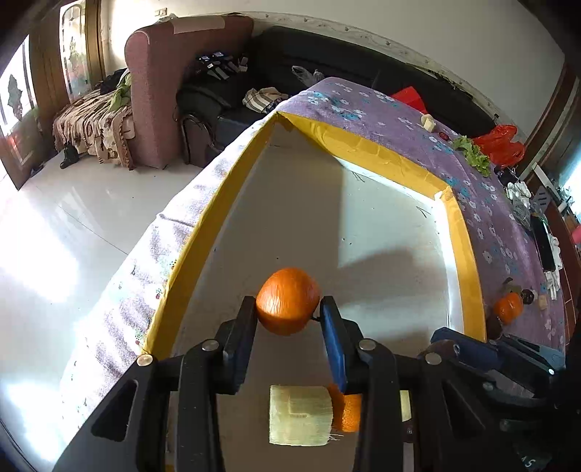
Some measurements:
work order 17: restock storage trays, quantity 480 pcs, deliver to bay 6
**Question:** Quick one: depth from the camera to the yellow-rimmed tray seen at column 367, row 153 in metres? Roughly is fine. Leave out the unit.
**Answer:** 0.22

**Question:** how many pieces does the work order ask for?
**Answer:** it asks for 480 pcs.

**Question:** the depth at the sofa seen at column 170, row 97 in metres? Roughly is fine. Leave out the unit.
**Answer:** 0.86

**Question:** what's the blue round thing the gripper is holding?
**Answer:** the round thing at the gripper's fingertips is orange, not blue.

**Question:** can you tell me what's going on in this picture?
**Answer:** a black gripper has a round orange object at its fingertips over a white tray with a yellow rim, on a table with a floral cloth, with seating and other clutter around the room.

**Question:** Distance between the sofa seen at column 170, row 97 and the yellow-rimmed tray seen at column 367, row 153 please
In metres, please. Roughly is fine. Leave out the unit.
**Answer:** 1.17

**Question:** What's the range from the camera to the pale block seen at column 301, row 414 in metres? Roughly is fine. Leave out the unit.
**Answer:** 0.09

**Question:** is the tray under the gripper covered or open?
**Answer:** open on top

